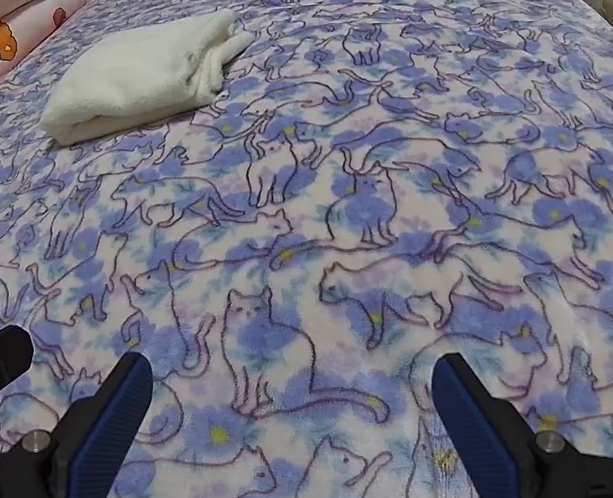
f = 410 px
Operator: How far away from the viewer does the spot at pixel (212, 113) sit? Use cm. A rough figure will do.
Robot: Depth: 51 centimeters.
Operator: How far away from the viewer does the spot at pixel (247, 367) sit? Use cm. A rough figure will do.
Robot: Depth: 30 centimeters.
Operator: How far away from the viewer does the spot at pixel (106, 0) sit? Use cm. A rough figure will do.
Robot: Depth: 116 centimeters.
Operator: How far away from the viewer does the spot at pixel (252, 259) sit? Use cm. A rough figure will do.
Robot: Depth: 36 centimeters.
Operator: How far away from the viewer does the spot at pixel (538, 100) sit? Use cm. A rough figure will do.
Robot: Depth: 46 centimeters.
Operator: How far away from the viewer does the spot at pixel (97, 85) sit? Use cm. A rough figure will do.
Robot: Depth: 51 centimeters.
